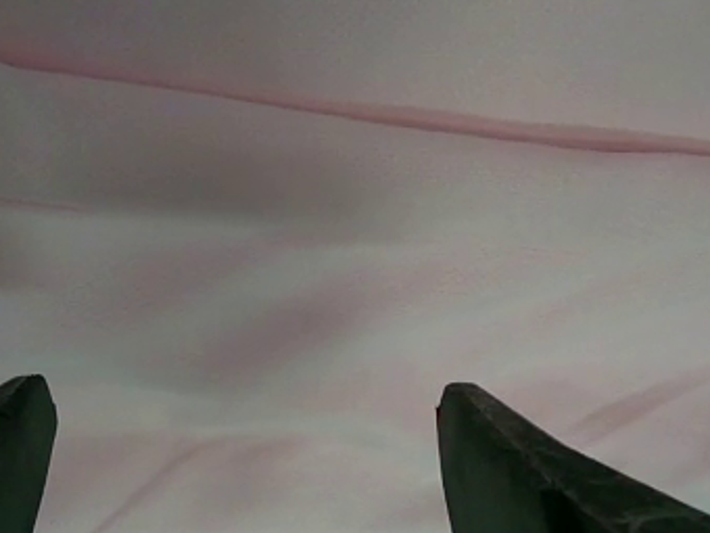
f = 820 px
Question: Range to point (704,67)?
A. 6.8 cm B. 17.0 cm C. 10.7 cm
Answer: B.

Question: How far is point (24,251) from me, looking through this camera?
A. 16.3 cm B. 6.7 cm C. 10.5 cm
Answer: A.

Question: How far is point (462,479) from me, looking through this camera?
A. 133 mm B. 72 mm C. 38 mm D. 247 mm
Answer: A.

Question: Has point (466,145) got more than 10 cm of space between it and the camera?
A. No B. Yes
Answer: B.

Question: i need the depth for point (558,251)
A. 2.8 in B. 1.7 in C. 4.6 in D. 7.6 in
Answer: D.

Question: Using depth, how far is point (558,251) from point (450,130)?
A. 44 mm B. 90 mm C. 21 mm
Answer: A.

